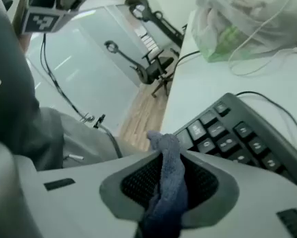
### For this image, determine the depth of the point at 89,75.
roughly 182.4 centimetres

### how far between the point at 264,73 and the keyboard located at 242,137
roughly 12.5 centimetres

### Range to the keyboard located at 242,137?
roughly 7.6 centimetres

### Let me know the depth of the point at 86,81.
roughly 179.0 centimetres

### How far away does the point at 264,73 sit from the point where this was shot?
roughly 8.7 centimetres

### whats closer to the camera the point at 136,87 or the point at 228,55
the point at 228,55

